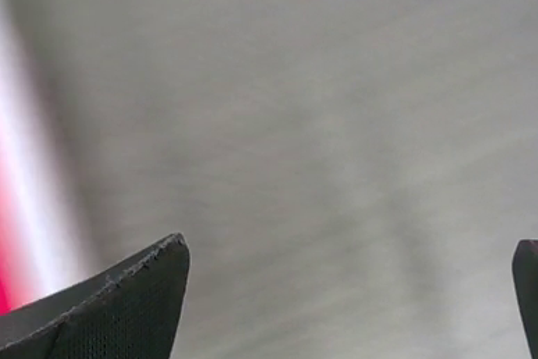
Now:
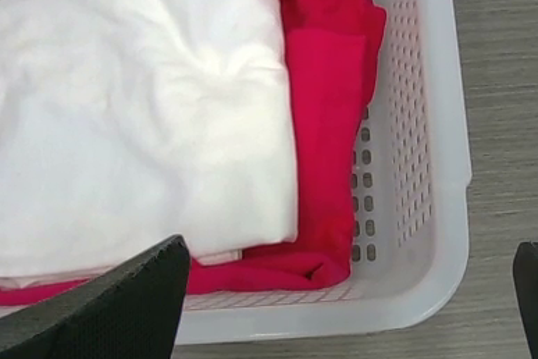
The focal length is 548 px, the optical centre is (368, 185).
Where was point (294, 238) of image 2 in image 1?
out of view
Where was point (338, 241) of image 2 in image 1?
hidden
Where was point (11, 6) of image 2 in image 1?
out of view
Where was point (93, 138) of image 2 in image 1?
out of view
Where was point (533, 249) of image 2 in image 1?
on the gripper
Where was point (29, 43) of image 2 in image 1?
out of view
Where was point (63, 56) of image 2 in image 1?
out of view
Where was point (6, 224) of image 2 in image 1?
out of view
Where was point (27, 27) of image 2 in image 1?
out of view
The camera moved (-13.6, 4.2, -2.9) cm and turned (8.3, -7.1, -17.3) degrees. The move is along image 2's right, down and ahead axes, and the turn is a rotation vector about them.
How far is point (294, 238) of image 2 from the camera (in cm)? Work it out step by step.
In image 1: out of view, so can't triangulate
Estimated depth ≈ 30.2 cm
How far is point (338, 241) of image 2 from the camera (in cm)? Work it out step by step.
In image 1: hidden, so can't triangulate
Estimated depth ≈ 31.4 cm
